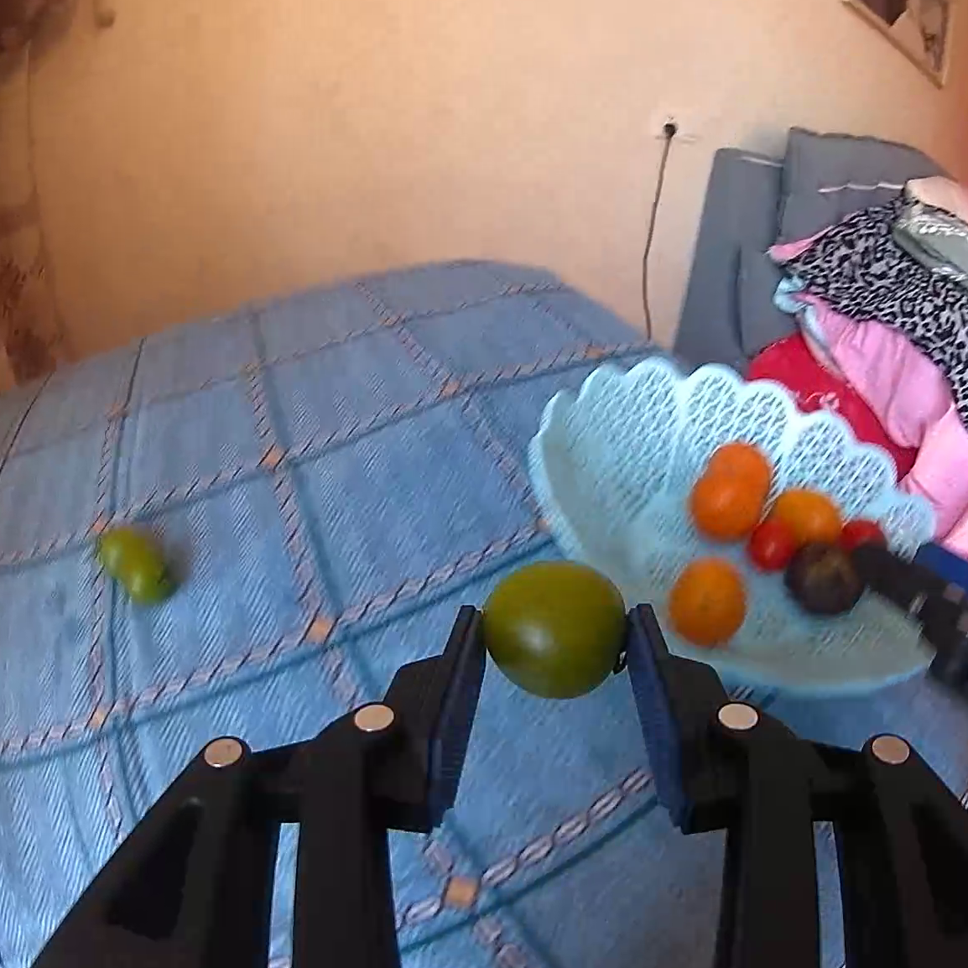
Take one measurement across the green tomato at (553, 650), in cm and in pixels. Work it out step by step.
True span ≈ 3.3 cm
Edge pixels: (553, 561), (553, 699)
Span in pixels = 699 - 561 = 138 px
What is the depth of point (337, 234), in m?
0.935
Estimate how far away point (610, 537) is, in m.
0.248
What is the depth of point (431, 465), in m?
0.291
